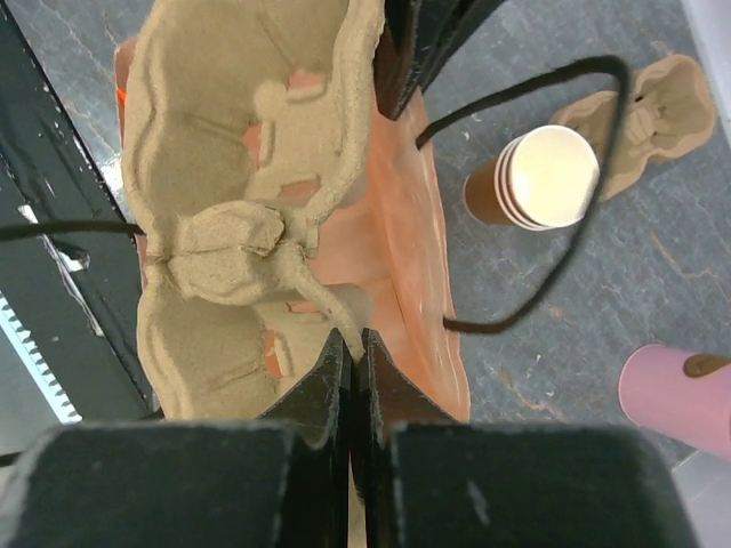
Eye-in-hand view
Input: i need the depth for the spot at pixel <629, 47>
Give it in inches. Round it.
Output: 21 inches
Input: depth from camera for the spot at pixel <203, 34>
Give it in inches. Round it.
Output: 7 inches
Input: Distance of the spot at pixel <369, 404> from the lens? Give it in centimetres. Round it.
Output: 9 centimetres
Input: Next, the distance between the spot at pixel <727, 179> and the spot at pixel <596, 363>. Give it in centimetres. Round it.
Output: 31 centimetres
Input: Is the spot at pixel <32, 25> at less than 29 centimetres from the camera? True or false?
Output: false
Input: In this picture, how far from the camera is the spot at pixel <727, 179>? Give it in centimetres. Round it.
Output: 59 centimetres
